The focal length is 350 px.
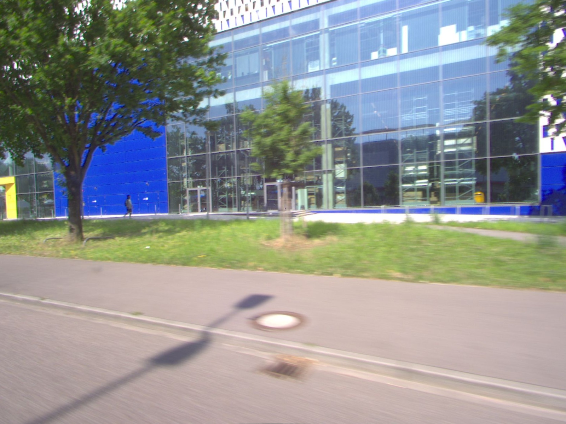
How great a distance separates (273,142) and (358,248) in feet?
11.8

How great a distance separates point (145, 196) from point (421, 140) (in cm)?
2540

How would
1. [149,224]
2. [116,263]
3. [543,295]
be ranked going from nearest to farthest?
[543,295] → [116,263] → [149,224]

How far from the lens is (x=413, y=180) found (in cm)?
2450

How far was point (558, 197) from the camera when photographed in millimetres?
21330

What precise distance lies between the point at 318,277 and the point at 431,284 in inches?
81.0

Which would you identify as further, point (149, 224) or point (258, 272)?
point (149, 224)

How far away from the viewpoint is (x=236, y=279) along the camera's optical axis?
275 inches

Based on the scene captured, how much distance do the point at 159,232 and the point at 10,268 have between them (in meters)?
6.79

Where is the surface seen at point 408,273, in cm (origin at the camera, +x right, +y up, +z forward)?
(244, -115, 685)

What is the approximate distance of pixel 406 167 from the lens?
24.6 metres

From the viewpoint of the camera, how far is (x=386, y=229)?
1152 cm

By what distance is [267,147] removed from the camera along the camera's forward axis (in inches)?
393

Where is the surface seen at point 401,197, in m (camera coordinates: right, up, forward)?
(8.34, 0.99, 24.80)

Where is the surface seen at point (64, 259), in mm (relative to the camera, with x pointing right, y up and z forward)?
(-6427, -1358, 9971)

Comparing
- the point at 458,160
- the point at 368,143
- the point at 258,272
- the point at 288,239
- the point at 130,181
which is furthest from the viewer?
the point at 130,181

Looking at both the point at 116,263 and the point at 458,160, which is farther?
the point at 458,160

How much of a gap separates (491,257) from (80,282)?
8931mm

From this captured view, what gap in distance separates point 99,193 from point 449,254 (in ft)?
122

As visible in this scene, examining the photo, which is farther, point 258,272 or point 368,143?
point 368,143

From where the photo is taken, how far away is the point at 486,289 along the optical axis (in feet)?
19.1

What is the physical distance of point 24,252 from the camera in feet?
38.4

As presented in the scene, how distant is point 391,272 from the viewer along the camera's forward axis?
6743mm
